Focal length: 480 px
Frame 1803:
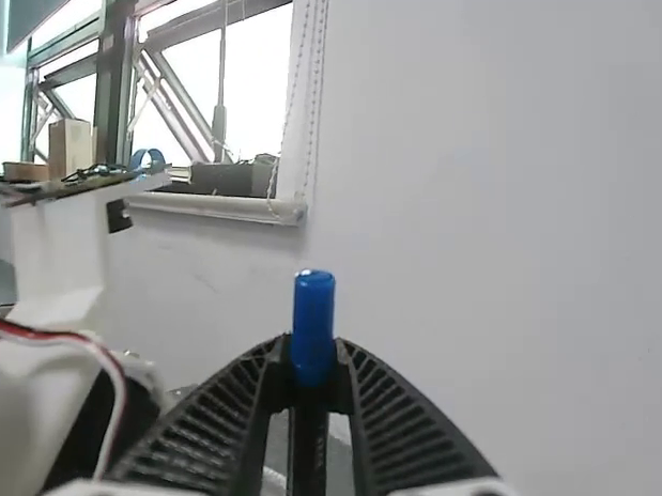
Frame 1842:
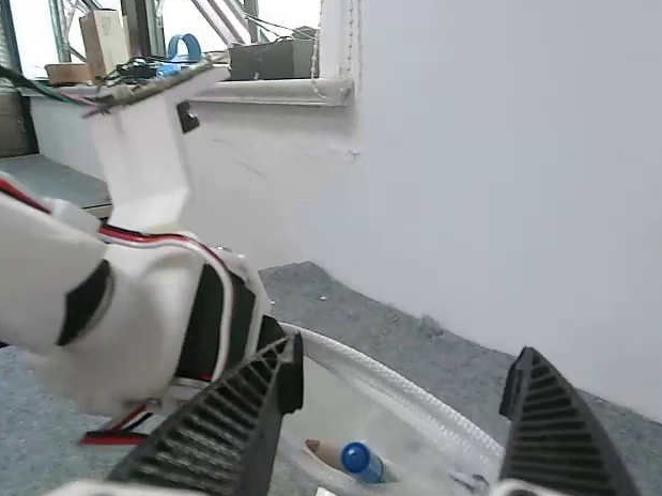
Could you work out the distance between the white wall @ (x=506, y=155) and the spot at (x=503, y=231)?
About 87 millimetres.
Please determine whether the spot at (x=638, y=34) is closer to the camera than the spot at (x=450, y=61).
Yes.
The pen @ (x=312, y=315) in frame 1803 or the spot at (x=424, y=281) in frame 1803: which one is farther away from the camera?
The spot at (x=424, y=281) in frame 1803.
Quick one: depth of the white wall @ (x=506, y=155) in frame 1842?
About 531 millimetres.
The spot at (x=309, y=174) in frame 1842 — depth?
About 811 millimetres.
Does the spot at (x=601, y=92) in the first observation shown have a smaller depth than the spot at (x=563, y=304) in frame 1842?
Yes.
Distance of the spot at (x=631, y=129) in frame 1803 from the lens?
About 421 millimetres.
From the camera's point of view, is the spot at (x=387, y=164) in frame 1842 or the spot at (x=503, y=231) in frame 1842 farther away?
The spot at (x=387, y=164) in frame 1842.
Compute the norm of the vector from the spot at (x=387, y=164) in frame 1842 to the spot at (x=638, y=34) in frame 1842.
About 327 millimetres.
